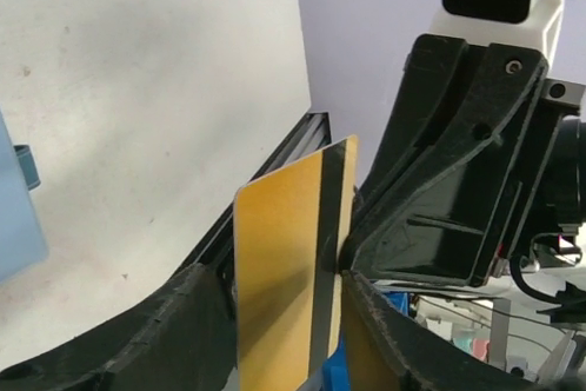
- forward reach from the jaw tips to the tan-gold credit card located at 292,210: 0.3 in.
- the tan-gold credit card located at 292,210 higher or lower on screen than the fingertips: Higher.
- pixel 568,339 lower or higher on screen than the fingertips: Lower.
